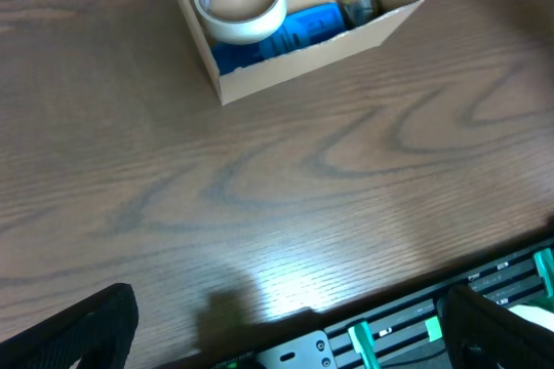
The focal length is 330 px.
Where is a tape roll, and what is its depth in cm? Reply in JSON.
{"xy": [241, 32], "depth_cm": 31.3}
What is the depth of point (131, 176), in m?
0.344
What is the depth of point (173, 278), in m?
0.348
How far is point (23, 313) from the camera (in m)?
0.329
